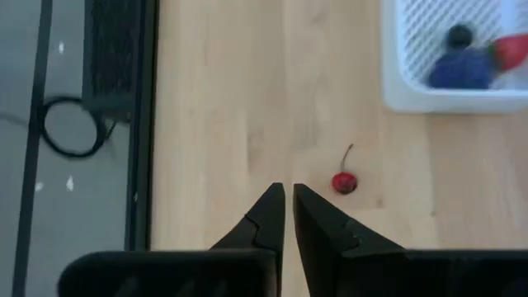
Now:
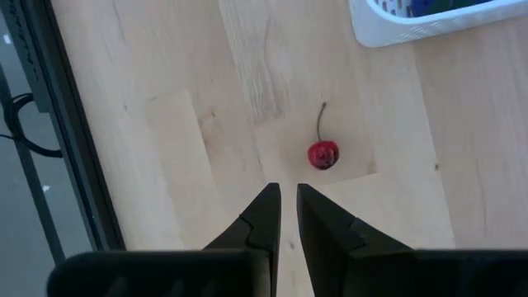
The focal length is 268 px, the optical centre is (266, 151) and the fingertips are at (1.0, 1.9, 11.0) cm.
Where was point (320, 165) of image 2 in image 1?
[341, 189]
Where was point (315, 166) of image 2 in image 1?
[336, 190]
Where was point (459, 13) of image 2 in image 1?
[469, 94]
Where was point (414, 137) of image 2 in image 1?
[417, 186]
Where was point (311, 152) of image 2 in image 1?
[335, 179]
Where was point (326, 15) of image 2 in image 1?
[363, 79]
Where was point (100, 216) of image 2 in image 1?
[139, 216]
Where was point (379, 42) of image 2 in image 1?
[401, 106]
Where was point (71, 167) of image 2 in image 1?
[131, 160]
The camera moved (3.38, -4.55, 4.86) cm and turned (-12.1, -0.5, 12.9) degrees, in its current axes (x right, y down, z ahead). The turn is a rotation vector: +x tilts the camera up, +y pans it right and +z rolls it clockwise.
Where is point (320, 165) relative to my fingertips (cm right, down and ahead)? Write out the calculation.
In image 1: (341, 189)
Lens distortion: small
With the camera's turn undone = (341, 189) rotated by (12.1, 0.5, -12.9) degrees = (344, 115)
Parallax in y = 115 − 165 = -50 px
Pixels from centre = 115 − 151 = -36 px
Depth = (focal length × move down − pixels from centre × move ahead) ÷ parallax = (268 × (-4.55) − (-36) × 4.86) ÷ (-50) = (-1219.4 − (-174.96)) ÷ (-50) = -1044.44 ÷ (-50) = 20.9 cm
Right of the camera = (x − centre x) × depth ÷ focal length = (320 − 266) × 20.9 ÷ 268 = 4.2 cm
Down from the camera = (y − centre y) × depth ÷ focal length = (165 − 151) × 20.9 ÷ 268 = 1.1 cm
From the fingertips = (right, down, depth) − fingertips = (4.2, 1.1, 20.9) − (1.0, 1.9, 11.0) = (3.2, -0.8, 9.9) cm
Would closing now pinch that exact spot? no
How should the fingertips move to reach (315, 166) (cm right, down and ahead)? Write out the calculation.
In image 1: (336, 190)
Lens distortion: small
With the camera's turn undone = (336, 190) rotated by (12.1, 0.5, -12.9) degrees = (339, 117)
Parallax in y = 117 − 166 = -49 px
Pixels from centre = 117 − 151 = -34 px
Depth = (focal length × move down − pixels from centre × move ahead) ÷ parallax = (268 × (-4.55) − (-34) × 4.86) ÷ (-49) = (-1219.4 − (-165.24)) ÷ (-49) = -1054.16 ÷ (-49) = 21.5 cm
Right of the camera = (x − centre x) × depth ÷ focal length = (315 − 266) × 21.5 ÷ 268 = 3.9 cm
Down from the camera = (y − centre y) × depth ÷ focal length = (166 − 151) × 21.5 ÷ 268 = 1.2 cm
From the fingertips = (right, down, depth) − fingertips = (3.9, 1.2, 21.5) − (1.0, 1.9, 11.0) = (2.9, -0.7, 10.5) cm
Would closing now pinch that exact spot? no
